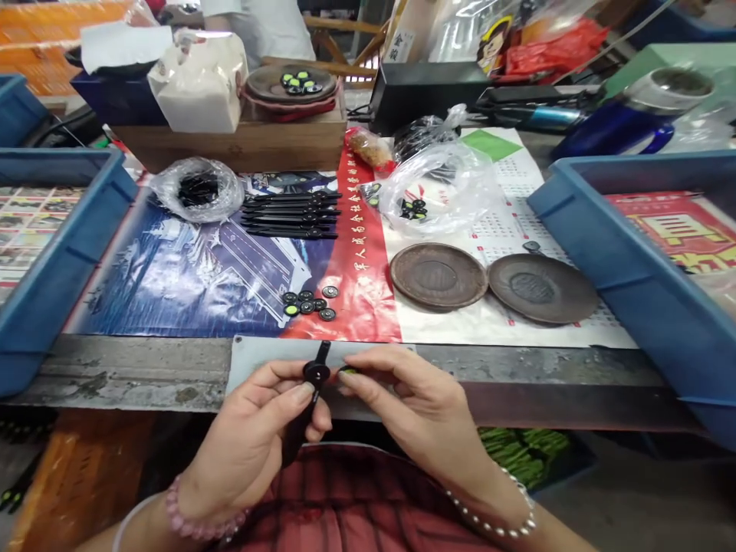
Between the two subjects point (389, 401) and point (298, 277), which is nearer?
point (389, 401)

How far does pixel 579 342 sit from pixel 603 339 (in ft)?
0.09

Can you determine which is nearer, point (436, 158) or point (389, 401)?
point (389, 401)

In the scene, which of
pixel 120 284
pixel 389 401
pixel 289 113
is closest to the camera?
pixel 389 401

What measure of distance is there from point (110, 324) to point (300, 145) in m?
0.42

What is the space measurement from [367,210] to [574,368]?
1.144 ft

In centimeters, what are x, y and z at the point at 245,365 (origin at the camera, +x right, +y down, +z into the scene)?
(-12.9, 12.7, 23.3)

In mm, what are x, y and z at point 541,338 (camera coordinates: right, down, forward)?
(188, 96, 346)

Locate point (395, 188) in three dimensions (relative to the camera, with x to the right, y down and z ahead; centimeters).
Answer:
(3.0, -14.5, 32.4)

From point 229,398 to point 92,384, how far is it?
0.19m

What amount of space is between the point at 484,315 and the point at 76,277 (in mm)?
508

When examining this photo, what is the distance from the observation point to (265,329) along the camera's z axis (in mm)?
263

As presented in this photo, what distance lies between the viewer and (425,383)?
185 millimetres

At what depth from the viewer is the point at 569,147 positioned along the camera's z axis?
1.665 ft

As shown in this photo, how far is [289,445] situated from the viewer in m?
0.18

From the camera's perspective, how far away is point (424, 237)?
385 mm

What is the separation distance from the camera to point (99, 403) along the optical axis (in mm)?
183

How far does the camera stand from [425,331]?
0.31 meters

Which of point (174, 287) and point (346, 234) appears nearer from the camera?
point (174, 287)

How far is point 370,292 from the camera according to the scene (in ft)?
1.05

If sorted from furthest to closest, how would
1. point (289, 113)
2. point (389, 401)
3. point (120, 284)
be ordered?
point (289, 113) → point (120, 284) → point (389, 401)

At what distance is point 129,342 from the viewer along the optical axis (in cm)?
21.7

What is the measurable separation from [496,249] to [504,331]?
152mm
